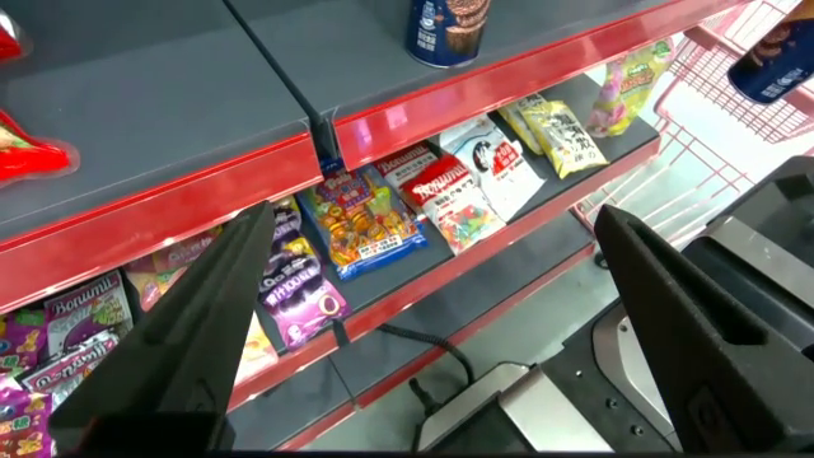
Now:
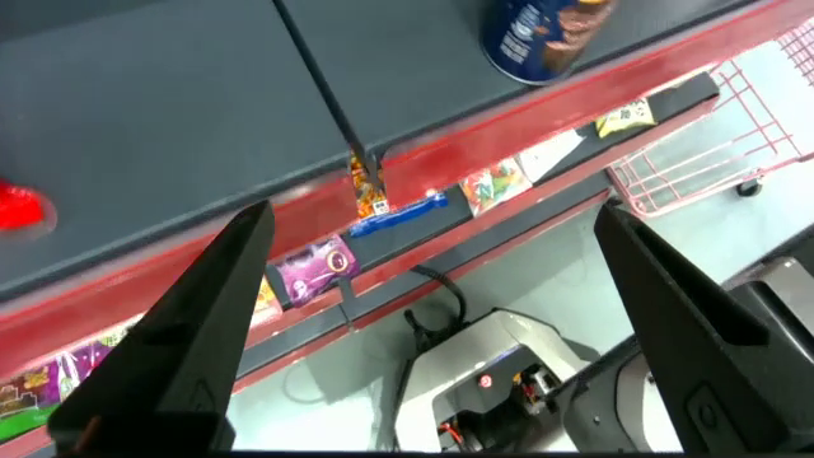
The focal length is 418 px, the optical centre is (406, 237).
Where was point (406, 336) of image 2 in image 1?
[416, 414]
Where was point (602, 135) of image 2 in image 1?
[562, 176]
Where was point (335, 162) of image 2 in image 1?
[296, 123]
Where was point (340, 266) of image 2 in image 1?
[332, 309]
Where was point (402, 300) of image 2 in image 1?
[406, 370]
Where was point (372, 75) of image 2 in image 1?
[323, 72]
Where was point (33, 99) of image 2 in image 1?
[69, 101]
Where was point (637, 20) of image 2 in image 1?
[526, 27]
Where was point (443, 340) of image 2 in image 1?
[449, 401]
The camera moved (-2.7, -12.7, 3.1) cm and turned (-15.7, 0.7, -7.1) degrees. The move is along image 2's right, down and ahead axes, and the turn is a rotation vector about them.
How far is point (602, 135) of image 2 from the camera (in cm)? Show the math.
Same point in image 1: (562, 176)
Lens distortion: small
With the camera's turn undone = (562, 176) rotated by (15.7, -0.7, 7.1) degrees = (582, 74)
Parallax in y = 74 - 135 = -61 px
Pixels from centre = 74 - 237 = -163 px
Depth = (focal length * move down - pixels from centre * move ahead) / parallax = (418 * (-12.7) - (-163) * 3.1) / (-61) = (-5308.6 - (-505.3)) / (-61) = -4803.3 / (-61) = 78.7 cm
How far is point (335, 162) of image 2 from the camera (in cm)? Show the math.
Same point in image 1: (296, 123)
Lens distortion: small
With the camera's turn undone = (296, 123) rotated by (15.7, -0.7, 7.1) degrees = (300, -30)
Parallax in y = -30 - 162 = -192 px
Pixels from centre = -30 - 237 = -267 px
Depth = (focal length * move down - pixels from centre * move ahead) / parallax = (418 * (-12.7) - (-267) * 3.1) / (-192) = (-5308.6 - (-827.7)) / (-192) = -4480.9 / (-192) = 23.3 cm
